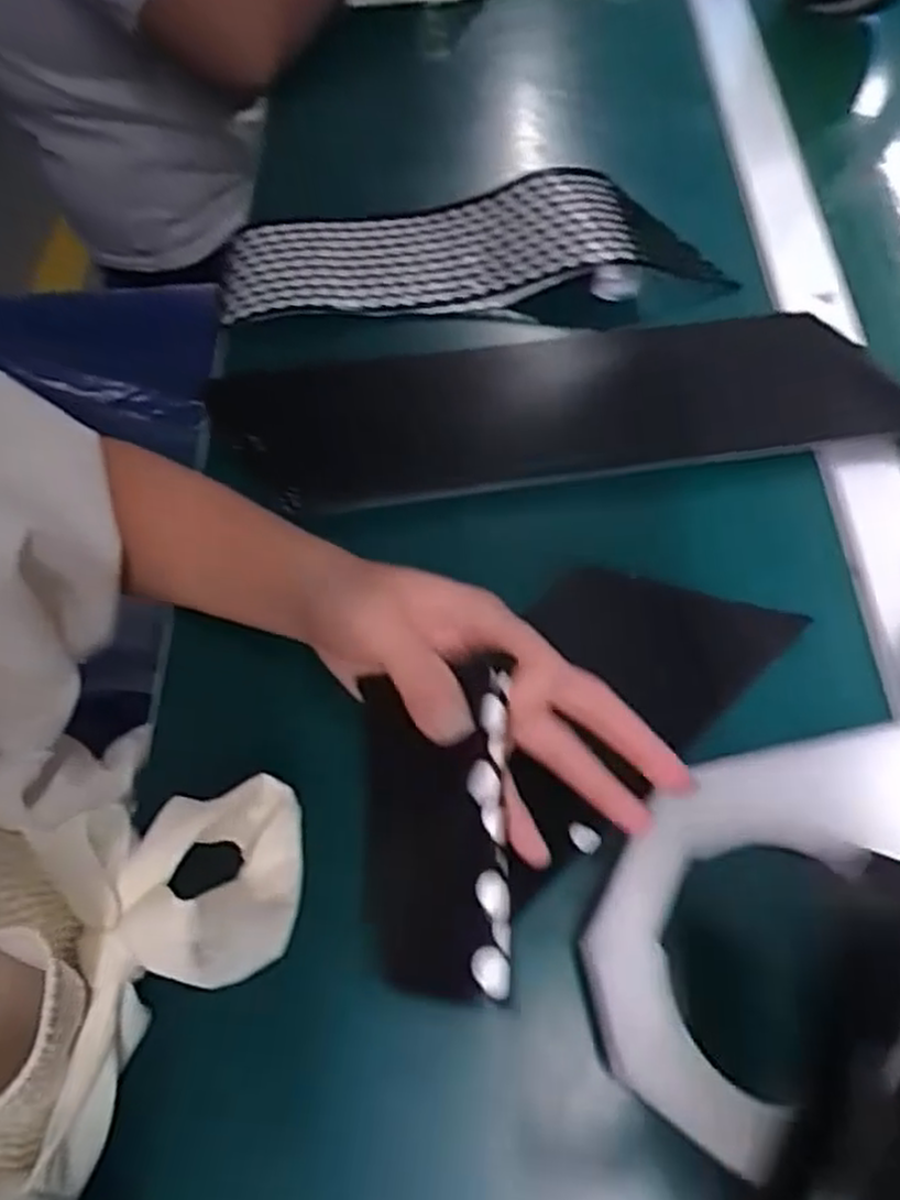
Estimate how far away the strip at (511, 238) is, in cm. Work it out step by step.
Edges: (224, 326), (734, 280)
Real size ≈ 33.1 cm
Size in pixels = √((734 - 224)² + (326 - 280)²) = 512 px
Focal length ≈ 810 px
Distance = focal length · real size / size in pixels = 810 · 33.1 / 512 = 52.4 cm
